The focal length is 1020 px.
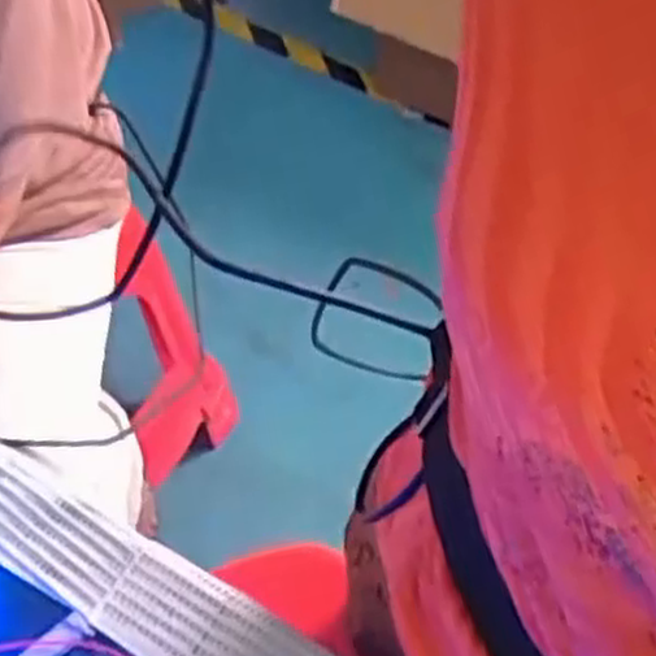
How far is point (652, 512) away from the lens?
236 mm

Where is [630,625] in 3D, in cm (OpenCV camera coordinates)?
(8.7, 8.5, 29.4)

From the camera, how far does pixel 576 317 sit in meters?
0.229

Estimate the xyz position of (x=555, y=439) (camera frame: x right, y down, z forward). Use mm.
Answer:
(56, 27, 250)

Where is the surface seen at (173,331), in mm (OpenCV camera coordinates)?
(-177, 3, 1173)

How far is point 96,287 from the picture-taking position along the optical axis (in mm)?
922

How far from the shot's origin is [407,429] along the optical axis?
0.529 meters

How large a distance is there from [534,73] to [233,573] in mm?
695

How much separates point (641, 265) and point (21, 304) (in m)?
0.698

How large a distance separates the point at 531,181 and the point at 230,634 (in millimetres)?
380

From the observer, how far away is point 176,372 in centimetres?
120.7

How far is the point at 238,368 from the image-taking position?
138.7 centimetres

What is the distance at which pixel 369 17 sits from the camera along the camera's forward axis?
1.458 metres

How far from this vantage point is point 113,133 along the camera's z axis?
899 mm

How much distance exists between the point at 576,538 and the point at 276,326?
43.78 inches

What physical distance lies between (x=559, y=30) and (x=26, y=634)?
439 millimetres

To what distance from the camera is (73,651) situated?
0.538 m
